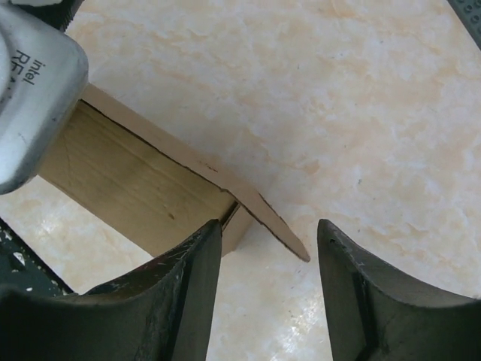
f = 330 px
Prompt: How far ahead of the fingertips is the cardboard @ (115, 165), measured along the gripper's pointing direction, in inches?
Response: approximately 1.8 inches

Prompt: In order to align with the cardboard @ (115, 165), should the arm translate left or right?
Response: left

